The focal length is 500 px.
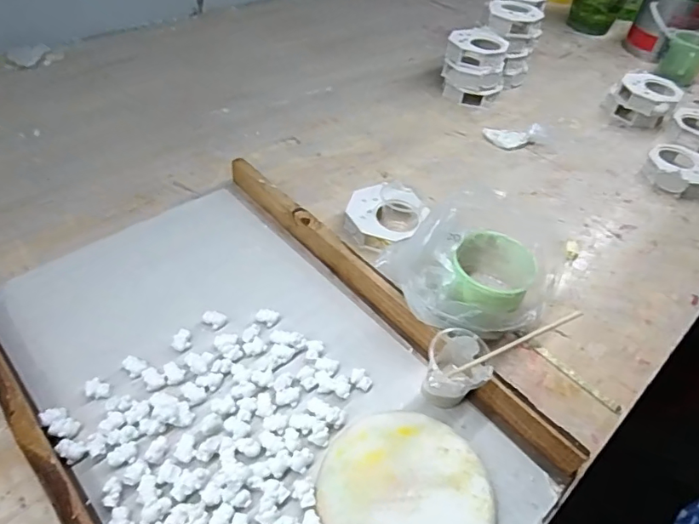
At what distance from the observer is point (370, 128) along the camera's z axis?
36.51 inches

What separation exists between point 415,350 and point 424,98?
61.5cm

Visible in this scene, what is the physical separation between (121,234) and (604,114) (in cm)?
96.0

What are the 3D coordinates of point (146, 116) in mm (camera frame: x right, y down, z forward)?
(-343, -247, 840)

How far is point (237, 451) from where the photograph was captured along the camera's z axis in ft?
1.579

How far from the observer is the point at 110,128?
0.816m

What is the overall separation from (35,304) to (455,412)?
0.490 m

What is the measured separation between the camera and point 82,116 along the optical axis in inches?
32.45

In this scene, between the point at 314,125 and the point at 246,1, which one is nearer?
the point at 314,125

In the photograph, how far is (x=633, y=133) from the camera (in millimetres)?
1001

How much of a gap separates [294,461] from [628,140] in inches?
35.36

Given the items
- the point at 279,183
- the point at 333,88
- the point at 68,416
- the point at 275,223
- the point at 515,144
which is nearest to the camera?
the point at 68,416

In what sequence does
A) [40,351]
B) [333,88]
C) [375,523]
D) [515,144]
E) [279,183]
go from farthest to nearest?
[333,88], [515,144], [279,183], [40,351], [375,523]

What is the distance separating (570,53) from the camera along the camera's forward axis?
124.9cm

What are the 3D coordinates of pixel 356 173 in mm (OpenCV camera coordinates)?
(11, -148, 835)

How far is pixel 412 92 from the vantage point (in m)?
1.023

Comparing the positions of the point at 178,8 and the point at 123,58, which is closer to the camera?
the point at 123,58

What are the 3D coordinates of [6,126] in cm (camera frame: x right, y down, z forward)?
(-56.6, -22.4, 81.9)

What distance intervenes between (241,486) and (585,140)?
0.859 meters

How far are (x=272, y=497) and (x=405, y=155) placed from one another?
61.1 centimetres

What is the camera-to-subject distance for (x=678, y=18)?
1.201 metres

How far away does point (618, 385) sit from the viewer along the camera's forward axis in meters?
0.591

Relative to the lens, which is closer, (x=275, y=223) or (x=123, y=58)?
(x=275, y=223)
